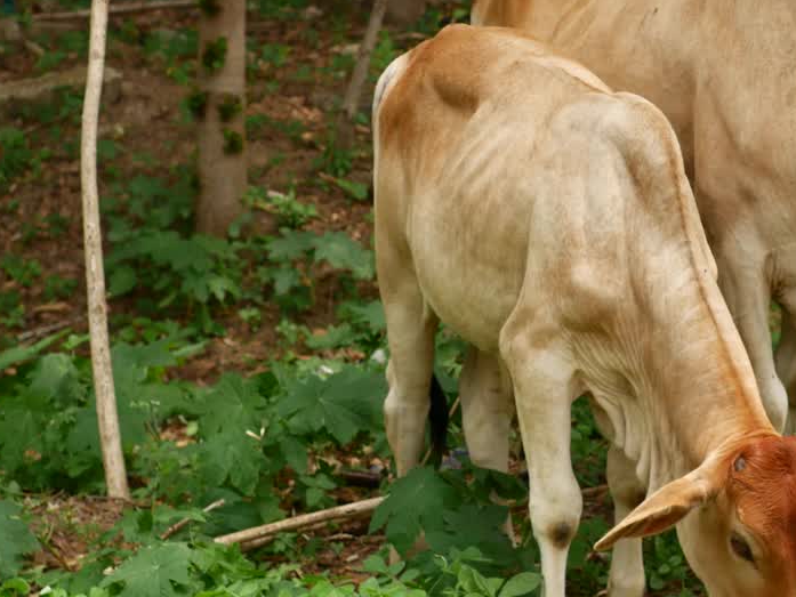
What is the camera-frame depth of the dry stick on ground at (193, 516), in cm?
1060.9
